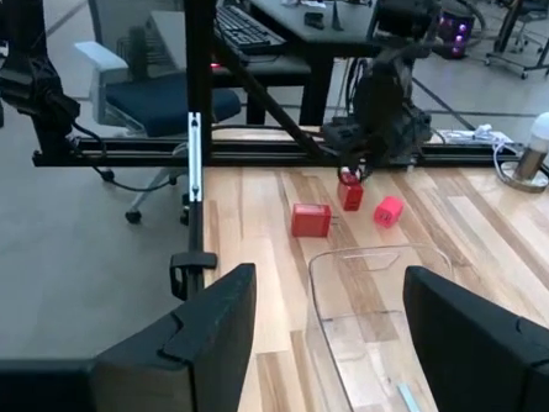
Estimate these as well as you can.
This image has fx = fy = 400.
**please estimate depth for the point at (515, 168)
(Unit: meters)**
0.837 meters

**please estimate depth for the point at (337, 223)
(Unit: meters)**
0.660 meters

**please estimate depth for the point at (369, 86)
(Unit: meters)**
0.487 meters

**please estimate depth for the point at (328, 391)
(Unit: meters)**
0.420 meters

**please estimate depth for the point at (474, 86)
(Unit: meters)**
4.170 meters

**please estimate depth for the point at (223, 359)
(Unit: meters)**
0.074 meters

